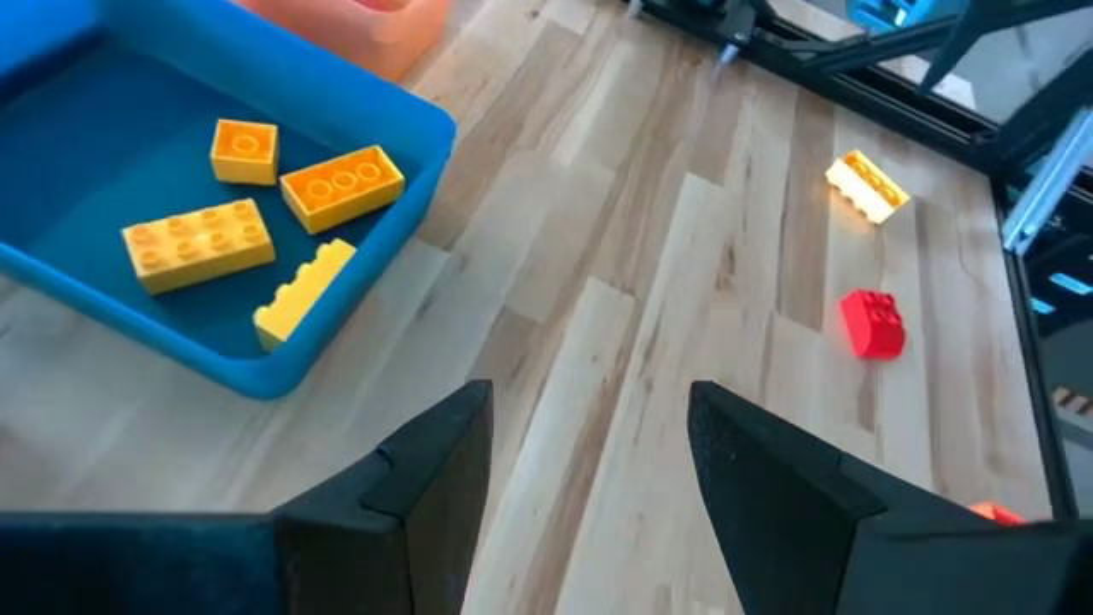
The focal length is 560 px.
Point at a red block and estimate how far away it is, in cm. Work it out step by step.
Location: (871, 315)
Edge pixels: (864, 291), (884, 358)
Apparent size = √((884 - 864)² + (358 - 291)²) = 70 px
True size ≈ 5.0 cm
Distance = focal length · true size / apparent size = 560 · 5.0 / 70 = 40.0 cm
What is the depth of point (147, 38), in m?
0.359
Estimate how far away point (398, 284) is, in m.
0.332
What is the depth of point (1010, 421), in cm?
40.8
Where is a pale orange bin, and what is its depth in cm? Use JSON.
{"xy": [378, 33], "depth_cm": 36.4}
